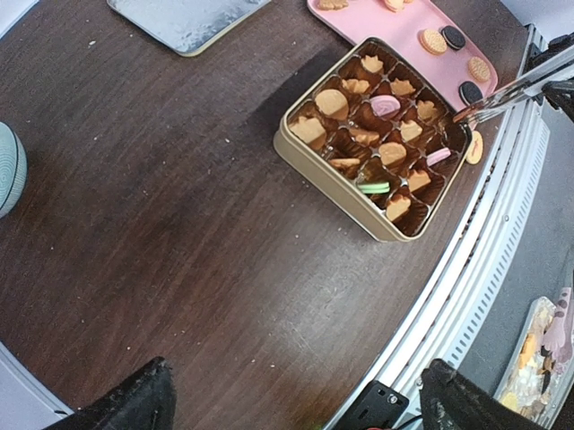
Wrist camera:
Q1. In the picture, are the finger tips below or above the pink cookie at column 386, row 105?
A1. The finger tips appear below the pink cookie at column 386, row 105 in the picture.

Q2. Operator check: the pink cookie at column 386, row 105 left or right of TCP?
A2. I'd say right.

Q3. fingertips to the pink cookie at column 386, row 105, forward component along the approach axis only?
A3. It's 27.0 centimeters.

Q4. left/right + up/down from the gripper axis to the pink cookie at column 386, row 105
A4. Move the gripper 9.6 centimeters to the right and 8.0 centimeters up.

